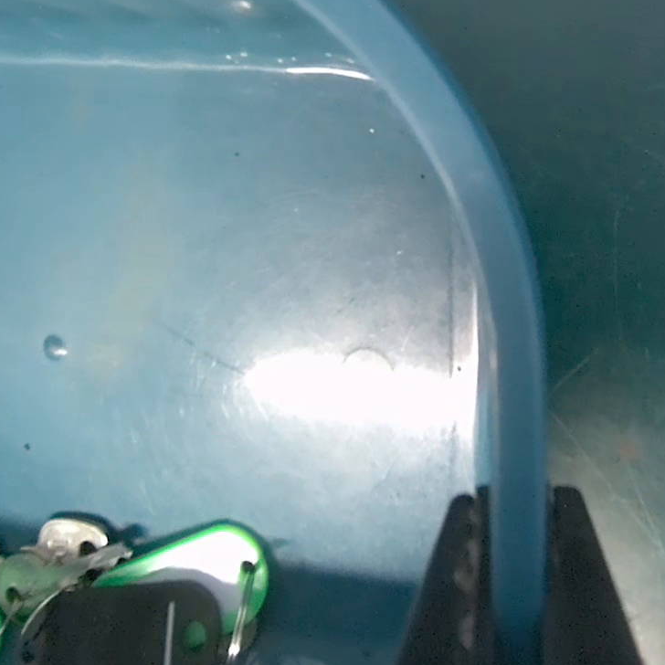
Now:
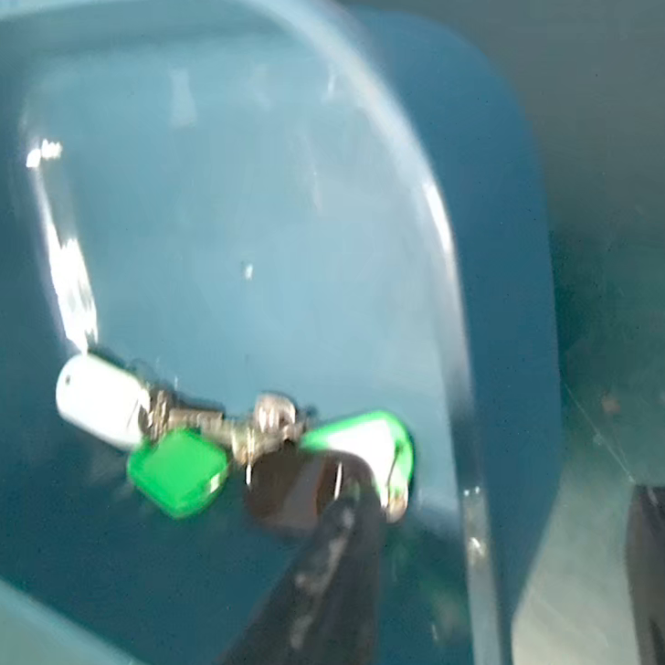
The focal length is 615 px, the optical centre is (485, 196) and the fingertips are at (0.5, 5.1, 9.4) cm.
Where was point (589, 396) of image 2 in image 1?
[597, 439]
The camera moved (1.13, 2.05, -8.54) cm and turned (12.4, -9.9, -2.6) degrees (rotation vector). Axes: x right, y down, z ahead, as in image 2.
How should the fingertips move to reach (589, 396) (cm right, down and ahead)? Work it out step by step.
Same point in image 1: (597, 439)
Lens distortion: small
Corrected for the turn = (597, 439) rotated by (-12.4, 9.9, 2.6) degrees = (717, 637)
Shift in y = 637 - 396 = 241 px
Pixels from centre = 637 - 196 = 441 px
Depth = (focal length * move down - pixels from centre * move ahead) / shift = (615 * 2.05 - 441 * (-8.54)) / 241 = (1260.75 - (-3766.14)) / 241 = 5026.89 / 241 = 20.9 cm
Right of the camera ≈ 3.5 cm
Down from the camera ≈ 6.4 cm
Offset = (right, down, depth) - fingertips = (3.5, 6.4, 20.9) - (0.5, 5.1, 9.4) = (3.0, 1.3, 11.5) cm
Would the fingertips close on that exact spot? no
